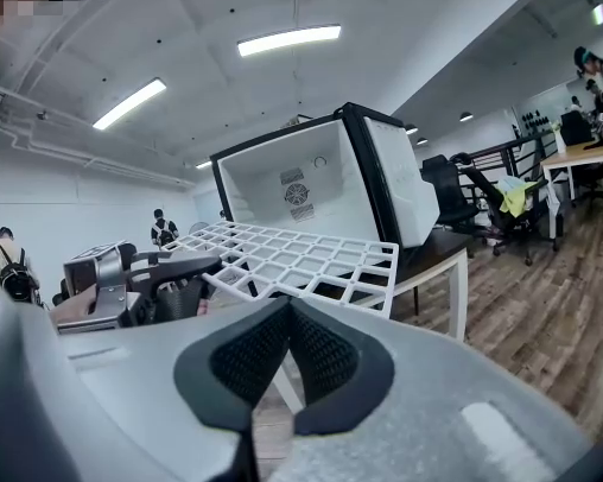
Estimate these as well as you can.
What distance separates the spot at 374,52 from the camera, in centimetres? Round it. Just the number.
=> 180
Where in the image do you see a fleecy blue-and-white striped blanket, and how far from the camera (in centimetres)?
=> Not in view.
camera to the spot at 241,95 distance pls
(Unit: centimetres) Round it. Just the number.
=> 243
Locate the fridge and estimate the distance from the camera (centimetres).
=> 302,181, 64 cm
